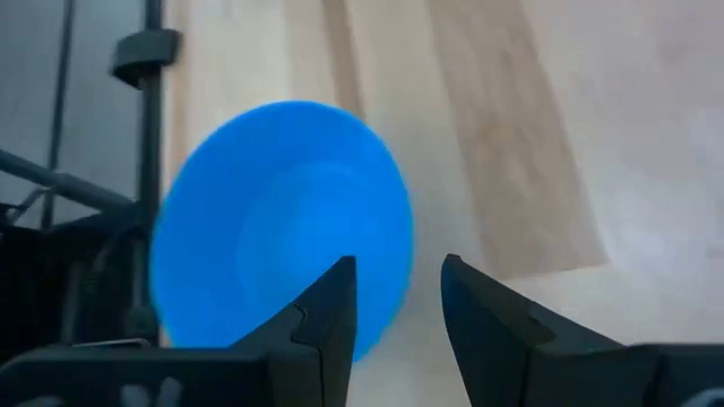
Query: whether the bowl @ (272, 215) is farther from the viewer than the point at (626, 234)
Result: yes
Query: Which is nearer in depth, the point at (463, 288) or the point at (328, 95)?
Result: the point at (463, 288)
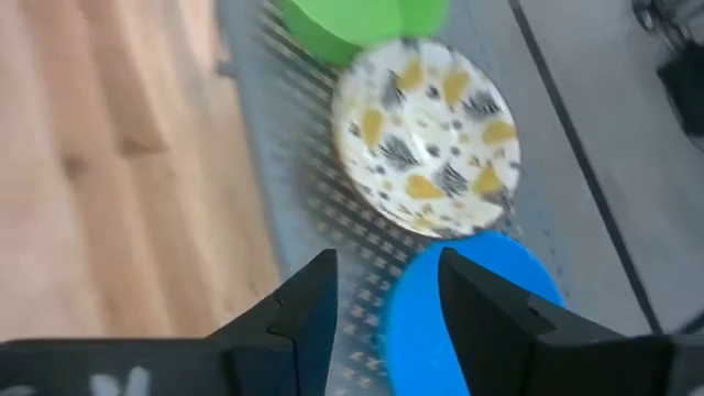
Query: whether the point at (635, 321) is farther from the viewer than the point at (3, 228)
Result: yes
Query: Which is nearer in depth, the point at (234, 202) or the point at (492, 175)?
Result: the point at (492, 175)
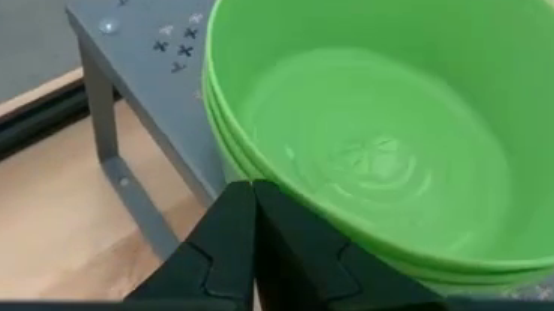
Query: whether the point at (176, 41) is farther from the viewer than the point at (30, 62)
Result: no
Query: Which is nearer in depth, the green bowl @ (431, 131) or the point at (116, 259)?
Result: the green bowl @ (431, 131)
